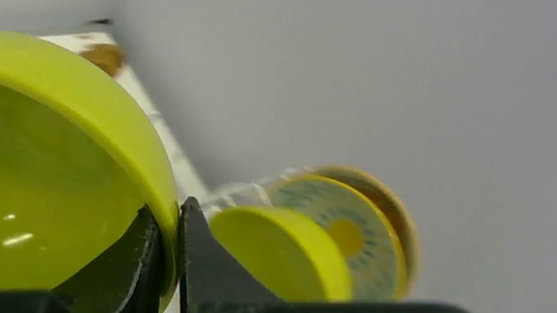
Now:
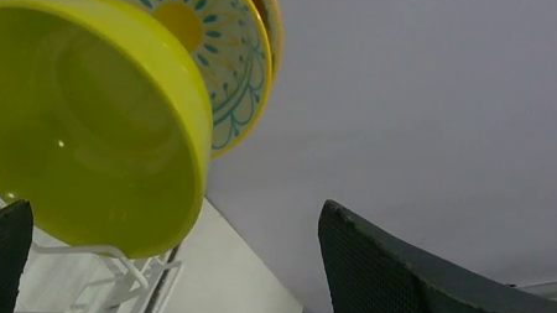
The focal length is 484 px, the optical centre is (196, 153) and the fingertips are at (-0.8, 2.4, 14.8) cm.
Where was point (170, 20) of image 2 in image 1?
[337, 232]
